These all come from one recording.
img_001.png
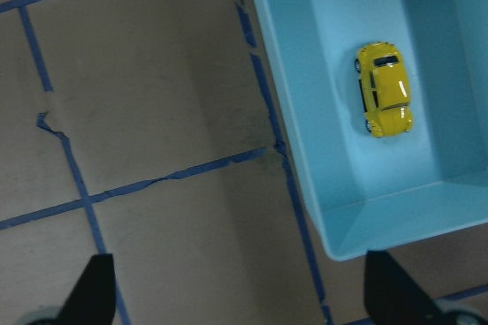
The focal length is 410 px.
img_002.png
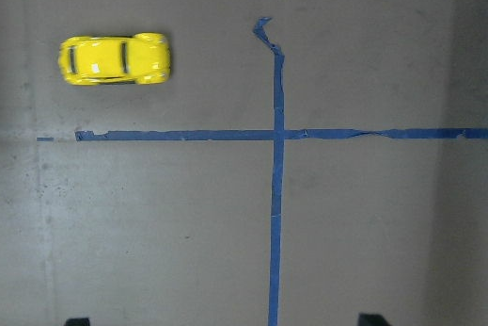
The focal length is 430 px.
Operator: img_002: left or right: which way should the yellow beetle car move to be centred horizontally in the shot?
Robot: Right.
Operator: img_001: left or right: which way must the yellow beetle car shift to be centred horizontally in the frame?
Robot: Left.
